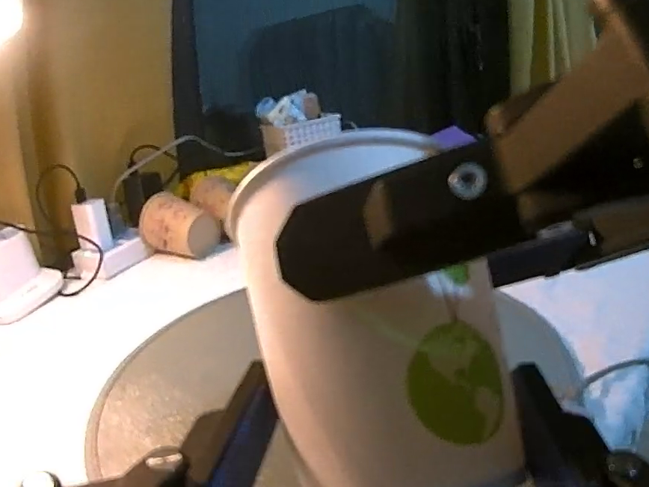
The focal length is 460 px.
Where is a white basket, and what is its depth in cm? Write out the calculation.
Location: (278, 137)
Endpoints: (263, 140), (341, 128)
Size in the image = sqrt((341 - 263)**2 + (140 - 128)**2) = 79 px
True size ~ 11.8 cm
Distance = focal length * true size / size in the image = 460 * 11.8 / 79 = 68.7 cm
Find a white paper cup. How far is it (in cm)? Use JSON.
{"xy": [390, 383], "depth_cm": 8.3}
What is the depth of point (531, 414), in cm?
9.2
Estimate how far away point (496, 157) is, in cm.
6.2
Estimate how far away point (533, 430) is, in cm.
9.0
